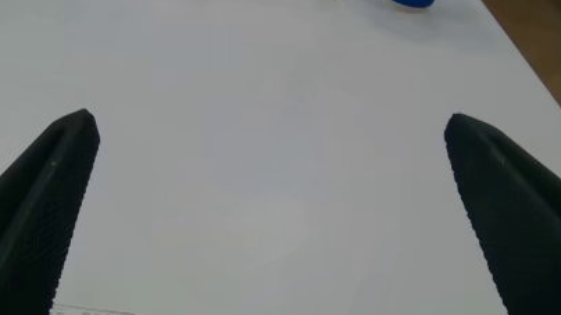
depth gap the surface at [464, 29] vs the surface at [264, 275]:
26 cm
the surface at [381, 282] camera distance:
26 cm
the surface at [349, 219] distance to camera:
29 cm
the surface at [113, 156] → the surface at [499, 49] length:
41 cm
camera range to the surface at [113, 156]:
29 cm
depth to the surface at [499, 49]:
49 cm
